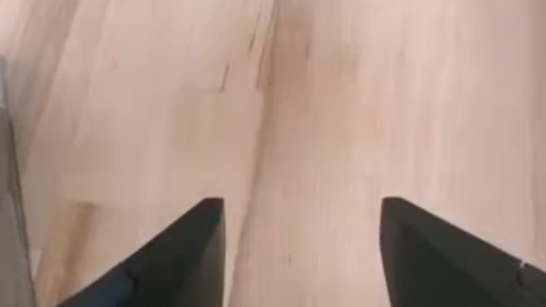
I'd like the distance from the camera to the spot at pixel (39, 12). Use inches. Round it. I'd estimate 12 in.
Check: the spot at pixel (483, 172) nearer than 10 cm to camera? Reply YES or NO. NO
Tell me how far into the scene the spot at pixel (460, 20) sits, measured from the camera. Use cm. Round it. 27 cm, roughly.
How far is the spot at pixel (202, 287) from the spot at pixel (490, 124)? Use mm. Looks like 207 mm.
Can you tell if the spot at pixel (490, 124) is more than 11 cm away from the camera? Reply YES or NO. YES
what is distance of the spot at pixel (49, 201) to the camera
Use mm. Close to 263 mm.
